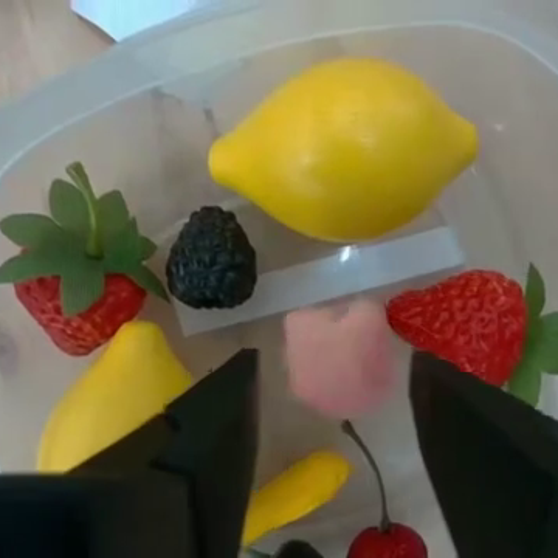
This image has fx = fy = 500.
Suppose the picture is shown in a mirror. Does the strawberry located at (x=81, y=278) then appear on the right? Yes.
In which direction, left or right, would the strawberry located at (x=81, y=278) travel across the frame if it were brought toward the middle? Right.
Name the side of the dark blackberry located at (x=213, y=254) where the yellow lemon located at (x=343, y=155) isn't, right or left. Left.
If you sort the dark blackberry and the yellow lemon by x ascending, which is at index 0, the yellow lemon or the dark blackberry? The dark blackberry.
